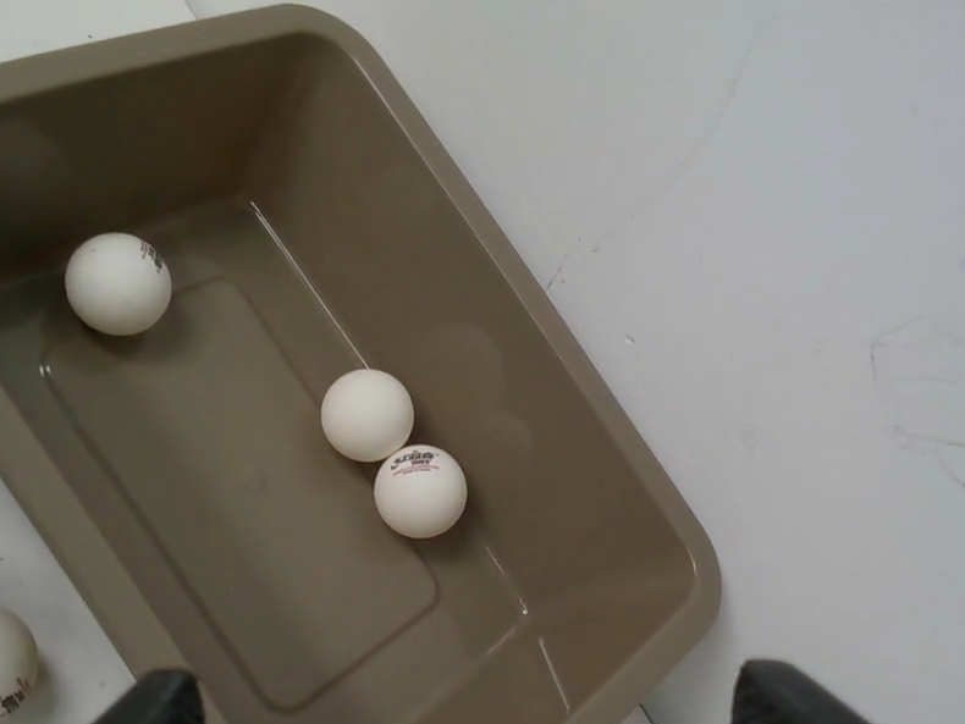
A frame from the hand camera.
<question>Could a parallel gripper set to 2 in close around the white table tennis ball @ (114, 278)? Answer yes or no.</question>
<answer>yes</answer>
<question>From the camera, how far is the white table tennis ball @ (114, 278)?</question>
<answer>428 mm</answer>
